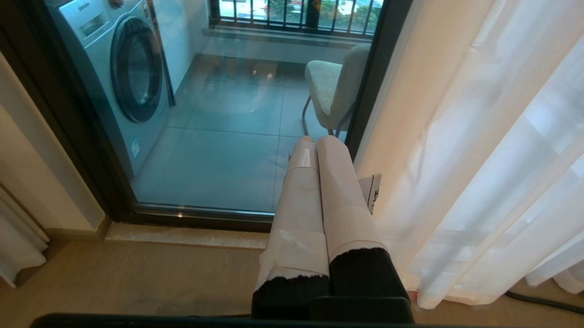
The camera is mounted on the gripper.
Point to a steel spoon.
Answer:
I can't spot any steel spoon.
